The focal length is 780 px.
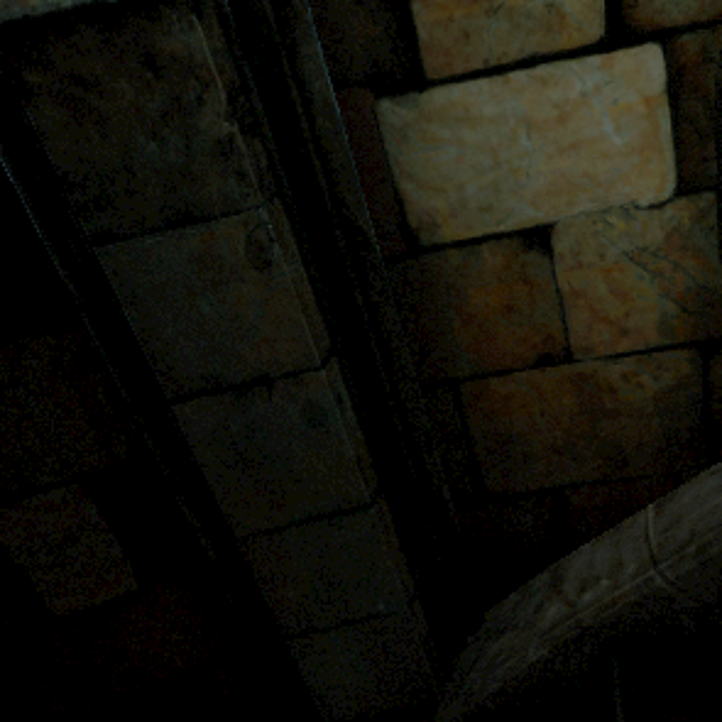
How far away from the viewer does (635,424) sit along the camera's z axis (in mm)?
2111

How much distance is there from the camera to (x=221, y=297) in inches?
65.3

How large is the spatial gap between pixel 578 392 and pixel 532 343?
199 millimetres

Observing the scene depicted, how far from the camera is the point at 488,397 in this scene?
216 centimetres

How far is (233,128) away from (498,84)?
628 mm

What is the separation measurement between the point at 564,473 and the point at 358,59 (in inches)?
48.0

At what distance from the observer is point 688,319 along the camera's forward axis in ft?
6.37

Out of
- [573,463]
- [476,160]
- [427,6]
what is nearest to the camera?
[427,6]

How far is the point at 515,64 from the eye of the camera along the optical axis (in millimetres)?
1765

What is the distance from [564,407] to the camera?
6.98 ft

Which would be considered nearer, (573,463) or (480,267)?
(480,267)

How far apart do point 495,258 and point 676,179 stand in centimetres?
47

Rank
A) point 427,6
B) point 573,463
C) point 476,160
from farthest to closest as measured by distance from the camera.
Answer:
point 573,463, point 476,160, point 427,6

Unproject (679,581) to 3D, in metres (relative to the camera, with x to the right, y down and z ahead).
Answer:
(0.78, 0.54, 1.78)

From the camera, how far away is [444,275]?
79.5 inches

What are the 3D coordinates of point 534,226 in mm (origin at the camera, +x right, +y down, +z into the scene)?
(433, -324, 1916)

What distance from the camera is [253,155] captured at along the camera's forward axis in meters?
1.56

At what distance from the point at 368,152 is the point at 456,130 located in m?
0.21

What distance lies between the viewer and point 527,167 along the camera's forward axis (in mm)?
1857

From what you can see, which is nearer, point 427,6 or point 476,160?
point 427,6

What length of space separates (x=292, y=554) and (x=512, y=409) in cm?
71

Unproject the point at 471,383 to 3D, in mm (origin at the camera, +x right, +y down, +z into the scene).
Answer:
(311, 67, 2146)
